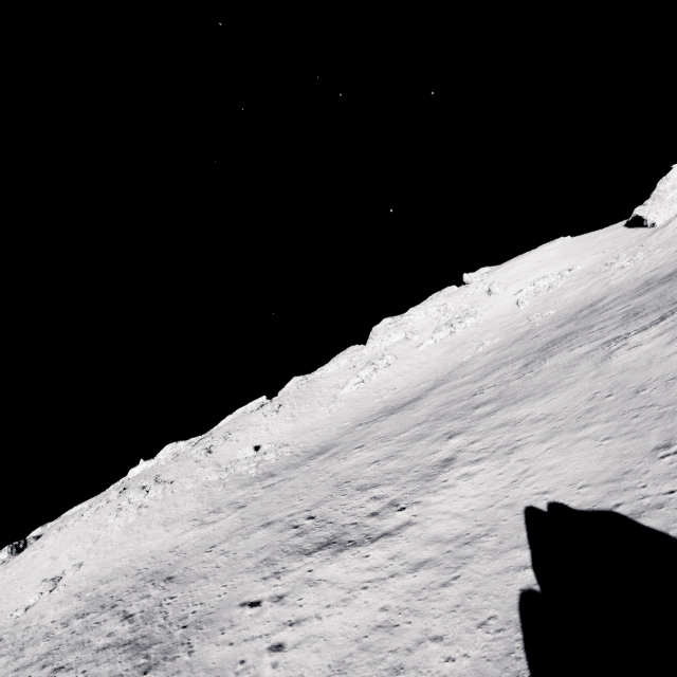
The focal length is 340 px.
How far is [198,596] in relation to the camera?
57.1 ft

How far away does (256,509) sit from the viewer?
2684cm

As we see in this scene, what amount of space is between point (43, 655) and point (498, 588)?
2548 centimetres

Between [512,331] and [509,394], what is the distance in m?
26.8

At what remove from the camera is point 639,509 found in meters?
9.82

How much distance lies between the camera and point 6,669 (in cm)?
2002

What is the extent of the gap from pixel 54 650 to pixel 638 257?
67.3 meters

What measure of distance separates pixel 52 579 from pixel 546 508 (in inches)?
1715

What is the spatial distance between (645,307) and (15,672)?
1777 inches

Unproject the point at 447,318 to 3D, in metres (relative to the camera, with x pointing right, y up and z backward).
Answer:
(21.04, 3.76, -65.06)

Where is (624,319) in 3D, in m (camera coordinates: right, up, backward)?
(20.45, 1.32, -24.19)

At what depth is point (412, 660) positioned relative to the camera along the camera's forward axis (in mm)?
9125

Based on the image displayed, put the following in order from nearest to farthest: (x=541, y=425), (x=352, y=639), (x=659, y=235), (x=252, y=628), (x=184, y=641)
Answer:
(x=352, y=639) < (x=252, y=628) < (x=184, y=641) < (x=541, y=425) < (x=659, y=235)

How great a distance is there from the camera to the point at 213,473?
4169 centimetres

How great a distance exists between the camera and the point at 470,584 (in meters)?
10.7

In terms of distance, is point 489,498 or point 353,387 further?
point 353,387

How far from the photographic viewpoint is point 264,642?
485 inches

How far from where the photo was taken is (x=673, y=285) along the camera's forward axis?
2578cm

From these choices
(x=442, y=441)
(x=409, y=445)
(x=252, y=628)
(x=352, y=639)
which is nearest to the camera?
(x=352, y=639)

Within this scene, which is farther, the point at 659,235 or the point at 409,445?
the point at 659,235

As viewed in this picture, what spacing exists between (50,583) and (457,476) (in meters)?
39.2

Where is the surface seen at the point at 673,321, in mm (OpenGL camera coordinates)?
(18792, 980, -19000)
